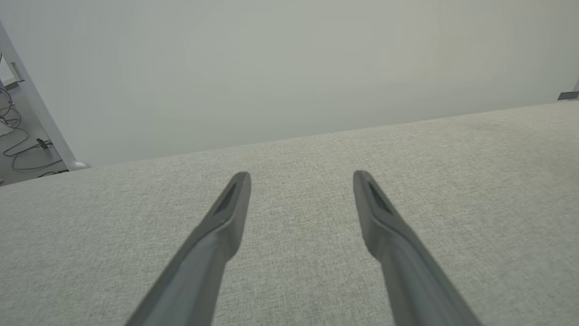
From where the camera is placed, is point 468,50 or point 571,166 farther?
point 468,50

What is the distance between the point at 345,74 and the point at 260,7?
0.648ft

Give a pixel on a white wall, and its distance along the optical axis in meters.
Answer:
(291, 54), 0.482 meters

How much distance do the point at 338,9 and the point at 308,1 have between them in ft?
0.18

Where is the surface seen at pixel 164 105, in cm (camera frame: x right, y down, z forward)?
(-24.6, -11.3, 51.0)

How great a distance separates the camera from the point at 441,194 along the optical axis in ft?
0.70

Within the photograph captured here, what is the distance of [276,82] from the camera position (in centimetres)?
50.8

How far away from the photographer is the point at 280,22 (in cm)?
44.9

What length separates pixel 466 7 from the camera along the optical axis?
0.47 metres

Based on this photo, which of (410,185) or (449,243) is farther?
(410,185)

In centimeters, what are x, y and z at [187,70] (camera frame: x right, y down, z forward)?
(-18.8, -17.2, 47.8)

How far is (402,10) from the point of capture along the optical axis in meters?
0.46

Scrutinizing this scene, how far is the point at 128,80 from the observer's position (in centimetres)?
47.6

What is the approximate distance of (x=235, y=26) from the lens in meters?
0.45

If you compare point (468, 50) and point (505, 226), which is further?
point (468, 50)

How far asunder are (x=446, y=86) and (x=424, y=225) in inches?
19.08

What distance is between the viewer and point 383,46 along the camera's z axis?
1.609ft

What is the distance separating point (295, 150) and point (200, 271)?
0.24 metres
